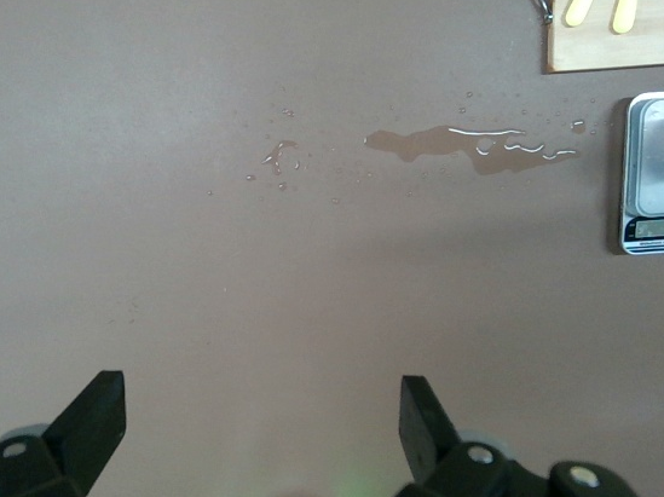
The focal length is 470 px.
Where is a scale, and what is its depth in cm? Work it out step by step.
Pixel: (653, 171)
Edge pixels: (647, 93), (647, 253)
Size in the image = 253 - 93 = 160 px
Real size: about 20.2 cm
Depth = focal length * real size / size in the image = 470 * 20.2 / 160 = 59.3 cm
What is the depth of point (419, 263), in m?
0.632
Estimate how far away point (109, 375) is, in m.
0.151
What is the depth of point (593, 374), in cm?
66.0
